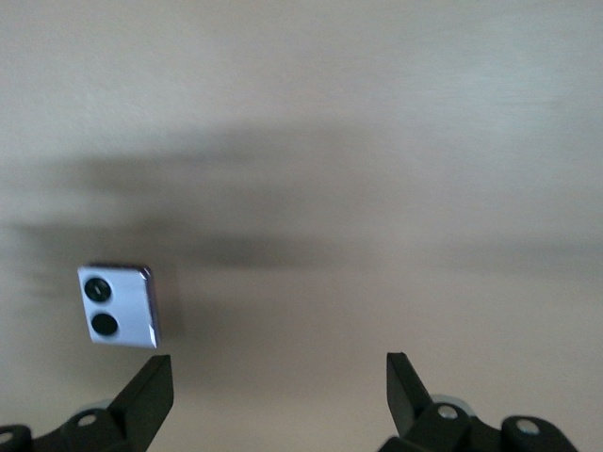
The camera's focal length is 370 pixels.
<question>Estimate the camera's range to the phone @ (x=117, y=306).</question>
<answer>around 370 millimetres</answer>
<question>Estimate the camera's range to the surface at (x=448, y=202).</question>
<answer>around 302 millimetres</answer>
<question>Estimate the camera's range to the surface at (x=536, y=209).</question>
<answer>around 292 millimetres</answer>
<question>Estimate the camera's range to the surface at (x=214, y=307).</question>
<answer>around 370 millimetres</answer>
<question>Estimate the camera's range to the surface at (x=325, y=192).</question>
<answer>around 318 millimetres</answer>
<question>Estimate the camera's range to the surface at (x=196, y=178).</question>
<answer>around 334 millimetres</answer>
